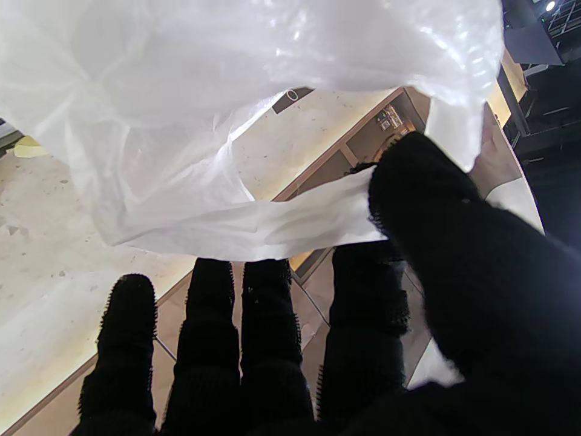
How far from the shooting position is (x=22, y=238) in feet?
1.42

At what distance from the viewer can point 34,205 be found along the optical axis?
1.463 feet

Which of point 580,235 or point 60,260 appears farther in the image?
point 580,235

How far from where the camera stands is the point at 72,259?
0.45 m

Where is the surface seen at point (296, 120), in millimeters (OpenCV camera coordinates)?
(13, -215, 730)

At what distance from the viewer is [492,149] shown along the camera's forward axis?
1.15 meters

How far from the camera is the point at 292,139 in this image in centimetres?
70.6

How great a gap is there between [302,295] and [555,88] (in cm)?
418.0

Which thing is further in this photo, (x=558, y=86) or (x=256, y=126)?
(x=558, y=86)

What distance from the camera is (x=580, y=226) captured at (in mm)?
2674

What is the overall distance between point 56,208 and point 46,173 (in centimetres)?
5.4

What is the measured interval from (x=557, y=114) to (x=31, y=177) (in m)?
4.28

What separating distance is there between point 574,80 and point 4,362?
15.076 ft

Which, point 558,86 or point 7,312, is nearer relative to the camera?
point 7,312

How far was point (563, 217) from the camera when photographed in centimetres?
280.0

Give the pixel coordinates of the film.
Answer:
(250, 223)

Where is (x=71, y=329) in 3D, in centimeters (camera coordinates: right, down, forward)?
(-29.4, 14.9, 43.5)

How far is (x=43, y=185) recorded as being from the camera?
45.6 cm
